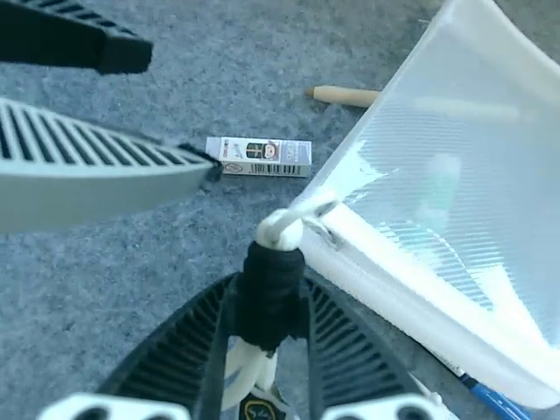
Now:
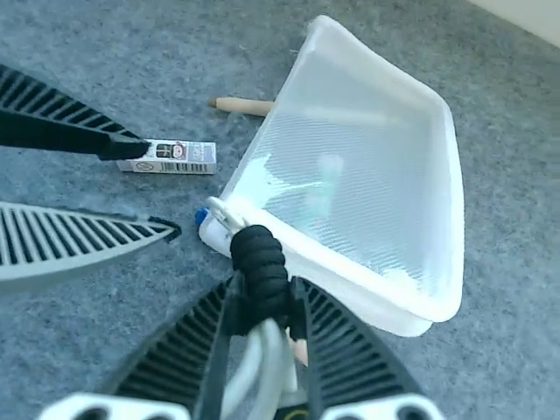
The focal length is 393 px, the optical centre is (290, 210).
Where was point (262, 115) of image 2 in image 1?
[365, 107]
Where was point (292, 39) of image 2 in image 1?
[399, 23]
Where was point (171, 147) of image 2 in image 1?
[263, 146]
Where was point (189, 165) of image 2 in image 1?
[281, 167]
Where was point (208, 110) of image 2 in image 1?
[303, 105]
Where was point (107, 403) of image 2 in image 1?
on the gripper
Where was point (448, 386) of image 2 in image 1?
out of view
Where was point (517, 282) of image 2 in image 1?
out of view
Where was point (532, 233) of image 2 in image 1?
out of view
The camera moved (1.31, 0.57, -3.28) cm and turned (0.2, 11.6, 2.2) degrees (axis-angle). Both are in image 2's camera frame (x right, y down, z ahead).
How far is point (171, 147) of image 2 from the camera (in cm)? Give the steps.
Match in image 1: (263, 146)
Lens distortion: small
Corrected for the turn = (263, 146) rotated by (-0.2, -11.6, -2.2) degrees = (178, 148)
Parallax in x = 178 - 171 = 7 px, too small to triangulate
Estimated depth ≈ 25.0 cm
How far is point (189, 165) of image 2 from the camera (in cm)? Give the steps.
Match in image 1: (281, 167)
Lens distortion: small
Corrected for the turn = (281, 167) rotated by (-0.2, -11.6, -2.2) degrees = (198, 169)
Parallax in x = 198 - 189 = 9 px, too small to triangulate
Estimated depth ≈ 25.1 cm
